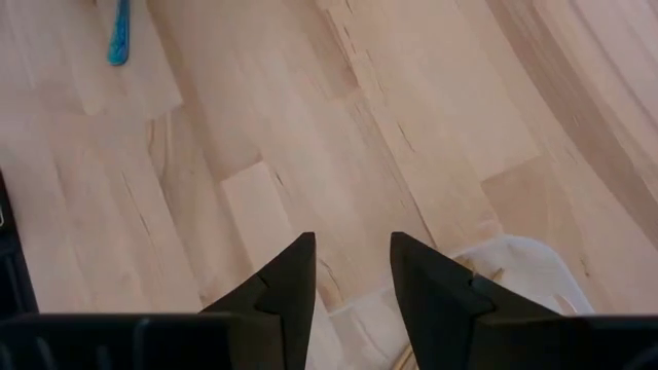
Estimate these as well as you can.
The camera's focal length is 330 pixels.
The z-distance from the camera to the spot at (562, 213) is 22.6cm.
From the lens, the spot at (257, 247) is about 26.2cm away.
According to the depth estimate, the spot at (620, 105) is 22.7cm from the camera.
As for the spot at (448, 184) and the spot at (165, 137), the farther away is the spot at (165, 137).
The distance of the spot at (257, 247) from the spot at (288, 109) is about 11.3cm.
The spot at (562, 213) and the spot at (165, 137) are 31.4cm apart.
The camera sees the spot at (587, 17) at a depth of 23.7cm.
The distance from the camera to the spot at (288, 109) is 26.9cm.
